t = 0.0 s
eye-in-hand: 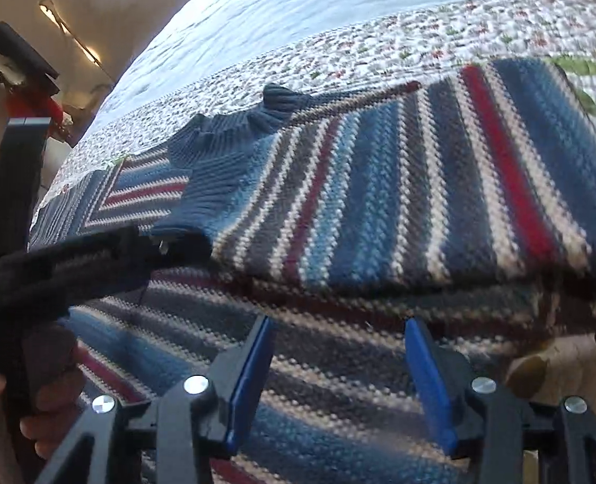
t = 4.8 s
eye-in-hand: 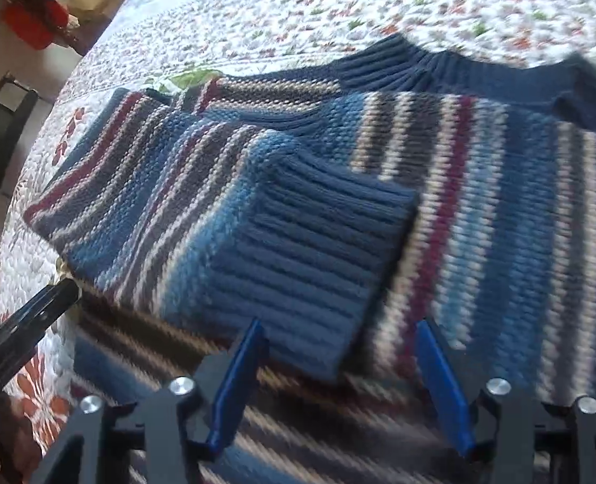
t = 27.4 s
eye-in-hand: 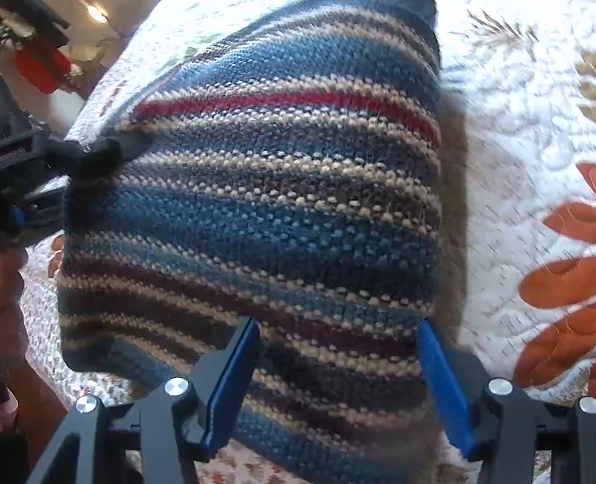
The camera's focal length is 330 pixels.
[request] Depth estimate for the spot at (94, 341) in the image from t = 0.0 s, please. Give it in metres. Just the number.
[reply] 0.259
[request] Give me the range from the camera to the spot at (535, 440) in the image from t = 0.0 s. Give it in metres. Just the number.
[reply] 0.054
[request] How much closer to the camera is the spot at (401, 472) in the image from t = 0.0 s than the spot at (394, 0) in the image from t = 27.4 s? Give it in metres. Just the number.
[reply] 0.045
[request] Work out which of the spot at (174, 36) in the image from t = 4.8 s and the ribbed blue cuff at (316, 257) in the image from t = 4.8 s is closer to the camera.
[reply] ribbed blue cuff at (316, 257) in the image from t = 4.8 s
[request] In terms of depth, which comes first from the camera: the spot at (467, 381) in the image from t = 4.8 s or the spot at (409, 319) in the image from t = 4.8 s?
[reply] spot at (467, 381) in the image from t = 4.8 s
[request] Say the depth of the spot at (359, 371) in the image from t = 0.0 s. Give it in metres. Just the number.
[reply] 0.137
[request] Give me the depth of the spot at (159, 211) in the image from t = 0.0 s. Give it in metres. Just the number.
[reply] 0.303
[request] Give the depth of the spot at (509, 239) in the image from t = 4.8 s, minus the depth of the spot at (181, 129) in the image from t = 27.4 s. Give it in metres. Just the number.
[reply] -0.058
